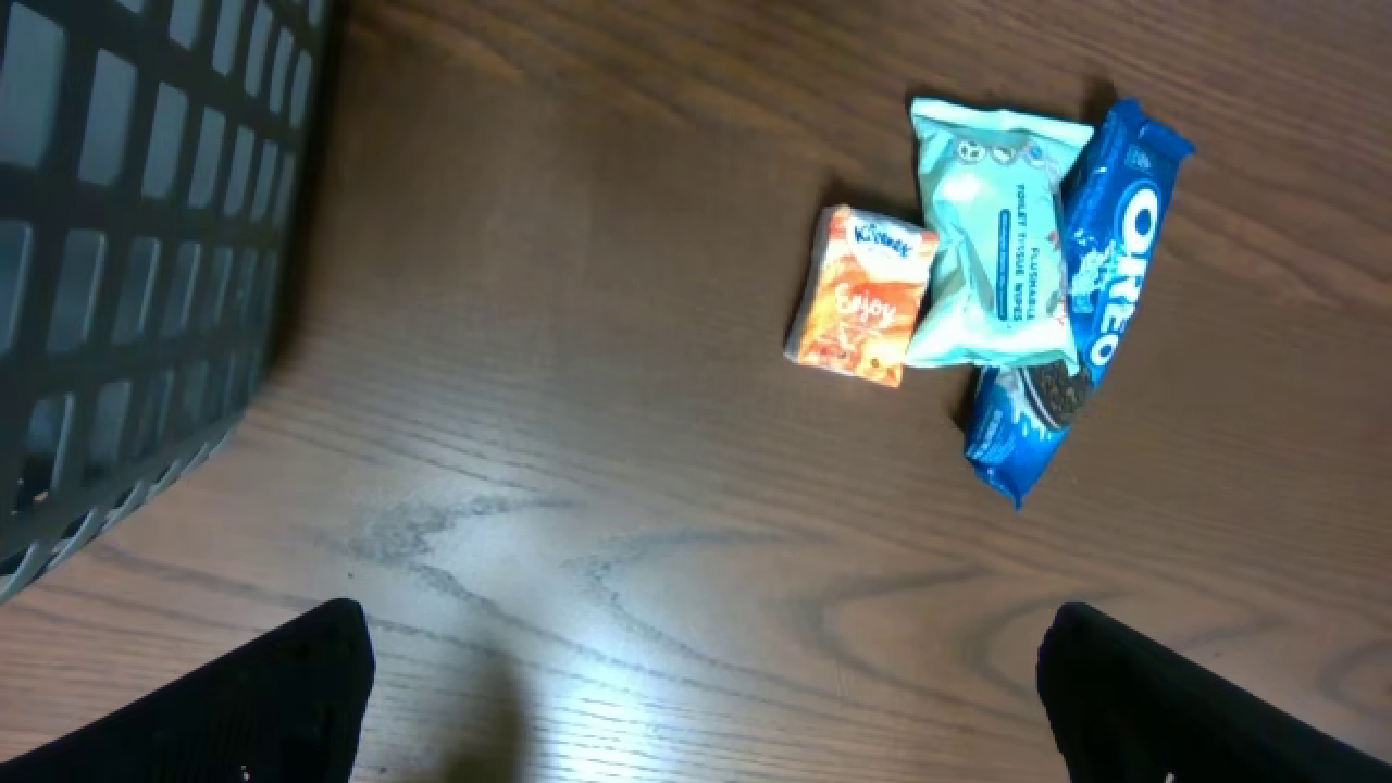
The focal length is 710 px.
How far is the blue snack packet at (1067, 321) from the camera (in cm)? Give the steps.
Real size ≈ 18.8 cm
Opposite edges: (992, 487), (1158, 123)
Size in the image = √((1158 − 992)² + (487 − 123)²) = 400 px
Distance = focal length × real size ÷ size in the image = 710 × 18.8 ÷ 400 = 33.4 cm
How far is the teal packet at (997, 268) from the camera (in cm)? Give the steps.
Real size ≈ 11.7 cm
Opposite edges: (995, 366), (1002, 112)
Size in the image = √((1002 − 995)² + (366 − 112)²) = 254 px
Distance = focal length × real size ÷ size in the image = 710 × 11.7 ÷ 254 = 32.7 cm
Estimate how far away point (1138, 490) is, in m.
0.38
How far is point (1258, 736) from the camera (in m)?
0.06
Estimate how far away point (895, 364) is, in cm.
32.2
